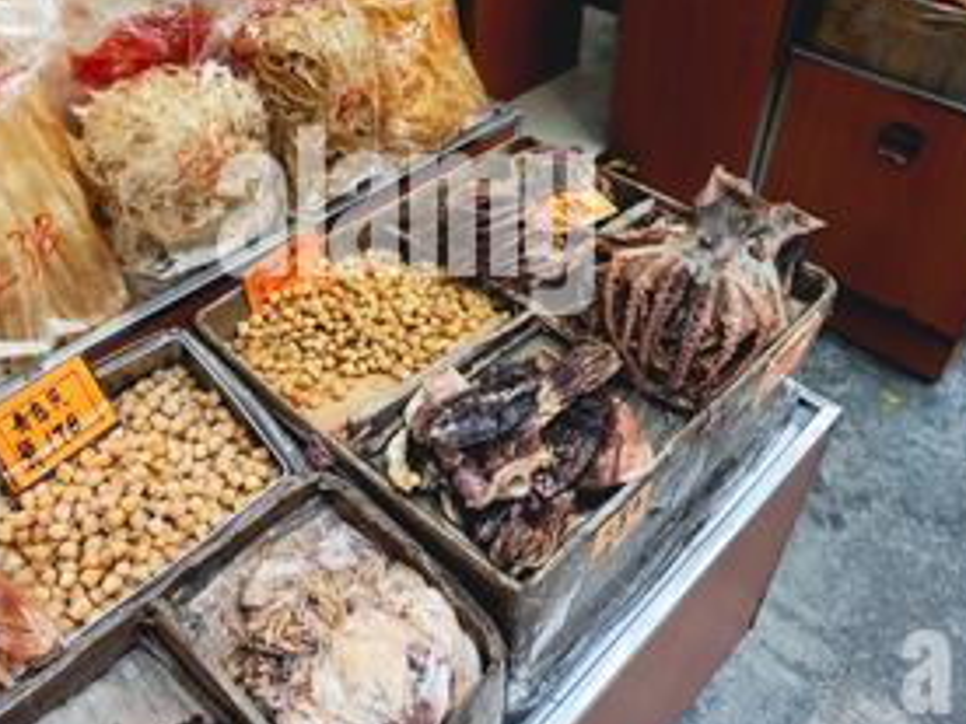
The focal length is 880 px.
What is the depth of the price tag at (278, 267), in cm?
145.6
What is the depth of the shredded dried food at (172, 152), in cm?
131.4
